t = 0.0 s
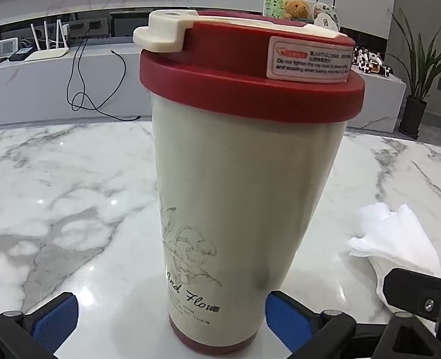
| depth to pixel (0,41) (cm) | 126.1 |
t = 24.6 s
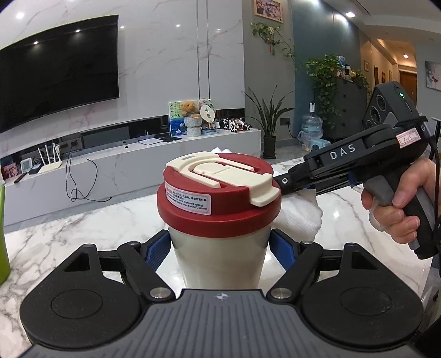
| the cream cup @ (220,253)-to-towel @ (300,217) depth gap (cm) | 5.5 |
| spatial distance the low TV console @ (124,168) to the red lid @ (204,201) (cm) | 137.6 |
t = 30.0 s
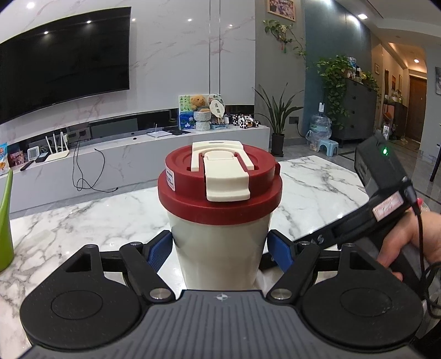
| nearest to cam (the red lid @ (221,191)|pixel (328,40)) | red lid @ (221,191) |
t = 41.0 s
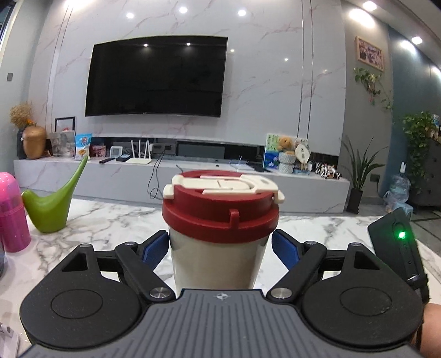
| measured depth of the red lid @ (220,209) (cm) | 10.0 |
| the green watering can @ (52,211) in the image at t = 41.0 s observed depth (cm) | 31.5 |
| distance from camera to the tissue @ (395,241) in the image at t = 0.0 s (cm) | 24.7 |
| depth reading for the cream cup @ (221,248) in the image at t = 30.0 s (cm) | 10.9 |
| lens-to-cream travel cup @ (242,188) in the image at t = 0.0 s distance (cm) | 10.9 |
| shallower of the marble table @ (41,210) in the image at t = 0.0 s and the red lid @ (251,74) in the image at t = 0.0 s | red lid |
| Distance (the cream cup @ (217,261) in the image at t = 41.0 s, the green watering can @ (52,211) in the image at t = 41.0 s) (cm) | 40.4 |
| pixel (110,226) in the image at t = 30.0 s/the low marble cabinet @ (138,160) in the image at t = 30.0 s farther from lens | low marble cabinet @ (138,160) in the image at t = 30.0 s |
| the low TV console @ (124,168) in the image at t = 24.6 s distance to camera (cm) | 130.0 |
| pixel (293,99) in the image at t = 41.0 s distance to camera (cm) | 155.5 |
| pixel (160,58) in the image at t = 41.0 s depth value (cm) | 134.2 |
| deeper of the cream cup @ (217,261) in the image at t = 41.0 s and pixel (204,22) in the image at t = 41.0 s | pixel (204,22) in the image at t = 41.0 s |
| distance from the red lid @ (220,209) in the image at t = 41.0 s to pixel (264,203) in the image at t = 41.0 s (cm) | 2.5 |
